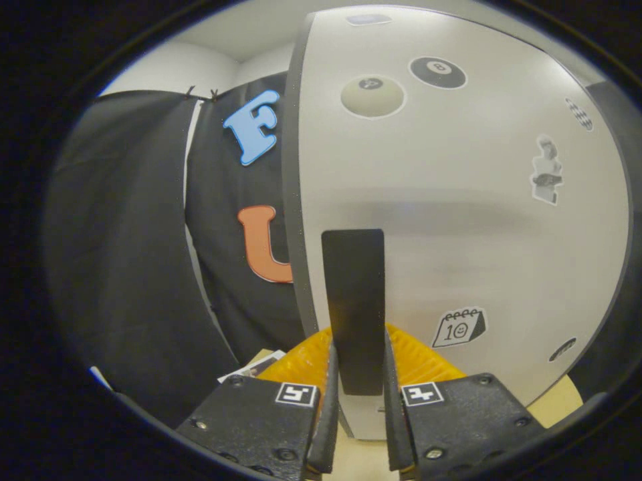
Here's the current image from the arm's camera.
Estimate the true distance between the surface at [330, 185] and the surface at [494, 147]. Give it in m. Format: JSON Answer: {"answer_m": 0.124}
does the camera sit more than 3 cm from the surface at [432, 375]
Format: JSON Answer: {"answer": true}
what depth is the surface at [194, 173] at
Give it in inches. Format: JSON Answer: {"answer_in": 34.2}
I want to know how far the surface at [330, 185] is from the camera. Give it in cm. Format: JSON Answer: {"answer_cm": 14.4}
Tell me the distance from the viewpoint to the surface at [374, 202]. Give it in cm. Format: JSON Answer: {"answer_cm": 13.8}
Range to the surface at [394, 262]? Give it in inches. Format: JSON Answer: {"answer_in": 5.6}
